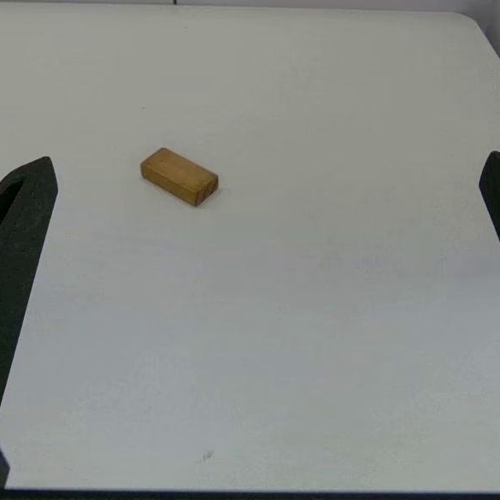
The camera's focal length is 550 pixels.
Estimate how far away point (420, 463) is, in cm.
28.7
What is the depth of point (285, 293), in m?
0.369
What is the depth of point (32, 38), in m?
0.642
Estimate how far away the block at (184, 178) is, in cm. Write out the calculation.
Physical span ≈ 6.0 cm
Endpoints: (146, 159), (211, 193)
Span in the image = √((211 - 146)² + (193 - 159)²) = 73 px
Depth = focal length · physical span / span in the image = 550 · 6.0 / 73 = 45.2 cm
